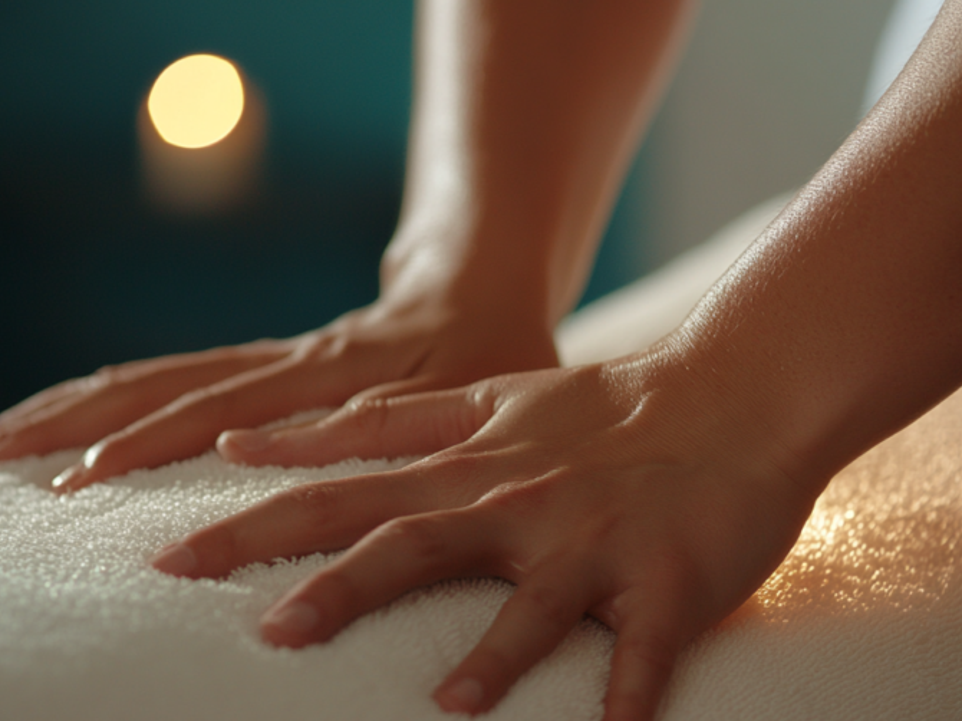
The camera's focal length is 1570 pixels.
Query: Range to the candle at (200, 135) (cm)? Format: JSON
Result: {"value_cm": 99.0}
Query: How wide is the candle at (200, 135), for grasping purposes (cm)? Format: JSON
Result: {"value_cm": 7.9}
